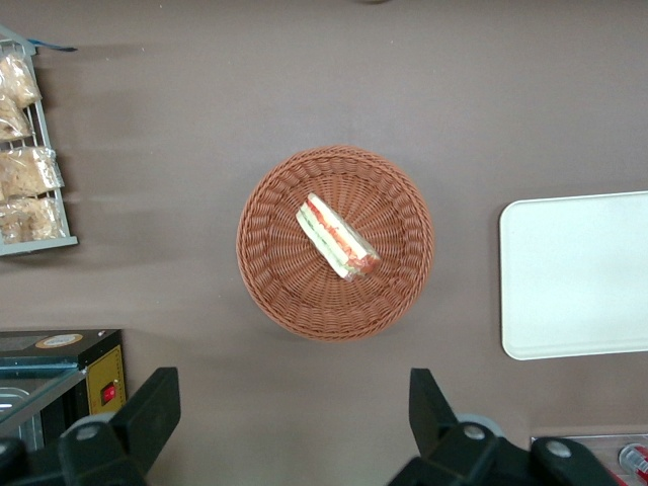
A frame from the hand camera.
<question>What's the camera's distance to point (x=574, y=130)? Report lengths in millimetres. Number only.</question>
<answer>616</answer>
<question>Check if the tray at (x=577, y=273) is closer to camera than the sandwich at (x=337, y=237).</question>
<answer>no</answer>
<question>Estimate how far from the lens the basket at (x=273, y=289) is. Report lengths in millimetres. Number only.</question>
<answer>625</answer>
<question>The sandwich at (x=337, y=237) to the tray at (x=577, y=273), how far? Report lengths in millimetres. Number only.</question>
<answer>413</answer>
